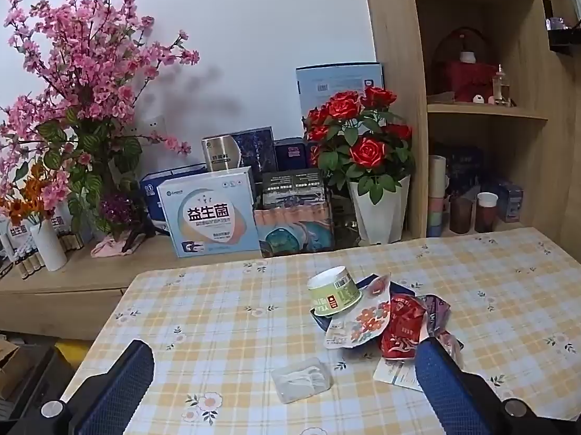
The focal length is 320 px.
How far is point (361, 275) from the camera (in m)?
0.701
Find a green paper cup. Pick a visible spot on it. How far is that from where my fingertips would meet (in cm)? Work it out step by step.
Where the fingertips would meet: at (280, 332), depth: about 13.1 cm
Green paper cup: at (334, 291), depth: about 49.1 cm
Ahead = object depth - fingertip depth = 49.1 - 13.1 = 36.0 cm
Right of the fingertips: about 8.2 cm
Down from the fingertips: about 3.2 cm
Distance = sqrt(ahead^2 + right^2 + down^2) = sqrt(36.0^2 + 8.2^2 + 3.2^2) = 37.1 cm
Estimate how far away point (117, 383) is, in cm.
8.2
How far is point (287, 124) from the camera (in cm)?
103.6
